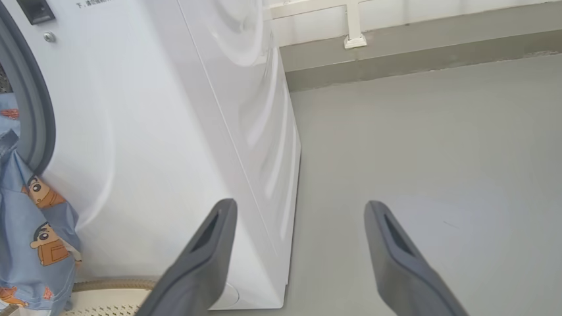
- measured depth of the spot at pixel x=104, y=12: 20.4 cm.
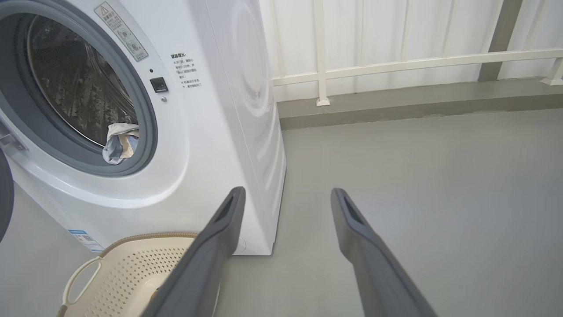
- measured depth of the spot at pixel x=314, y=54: 89.5 cm.
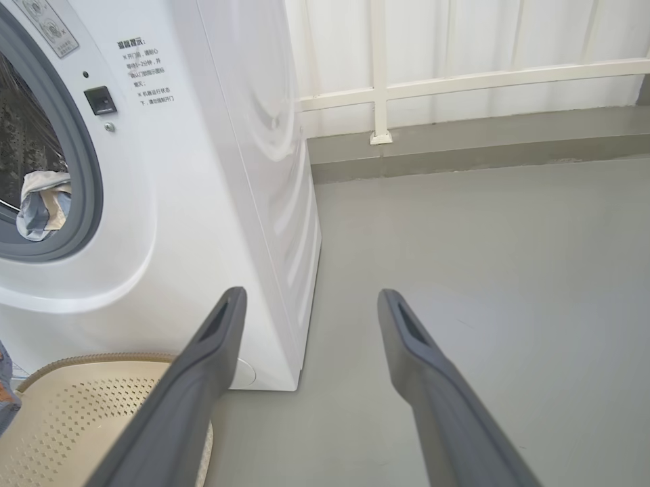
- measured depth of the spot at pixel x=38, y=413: 43.5 cm.
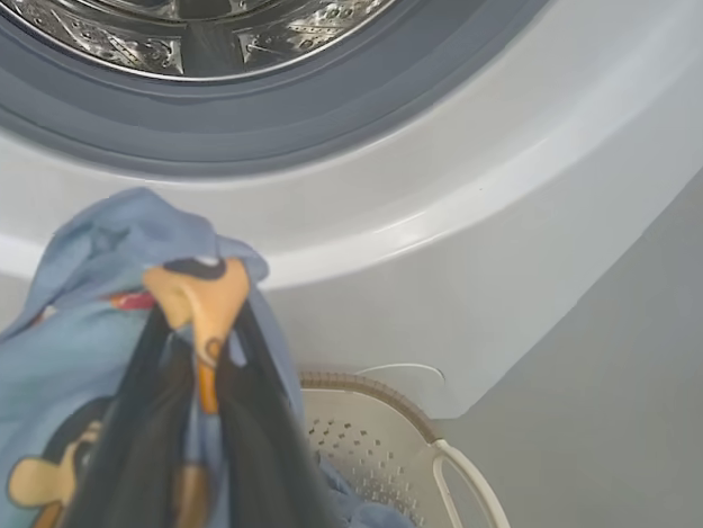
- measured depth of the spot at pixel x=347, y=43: 32.2 cm.
